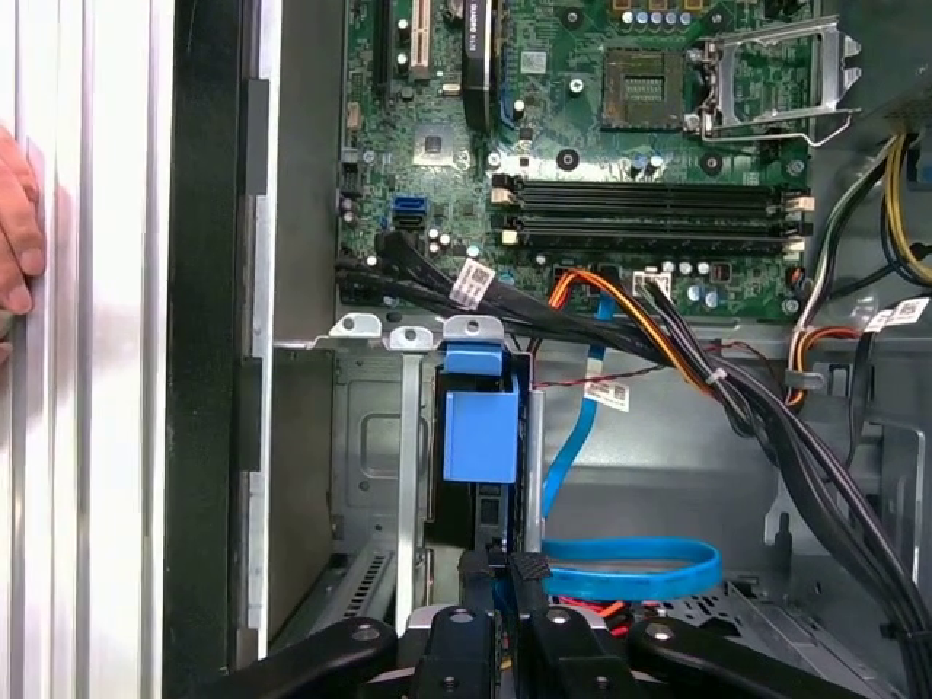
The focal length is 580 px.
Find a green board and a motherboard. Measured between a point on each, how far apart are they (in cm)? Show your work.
Green board: at (548, 54), depth ~ 30.5 cm
Motherboard: at (522, 134), depth ~ 30.5 cm
Gap across the image ~ 4.5 cm
Depth gap = 30.5 - 30.5 = 0.0 cm
Distance = sqrt(gap across the image**2 + depth gap**2) = sqrt(4.5**2 + 0.0**2) = 4.5 cm
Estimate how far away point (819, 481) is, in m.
0.209
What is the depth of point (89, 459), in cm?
33.9
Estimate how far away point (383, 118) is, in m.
0.308
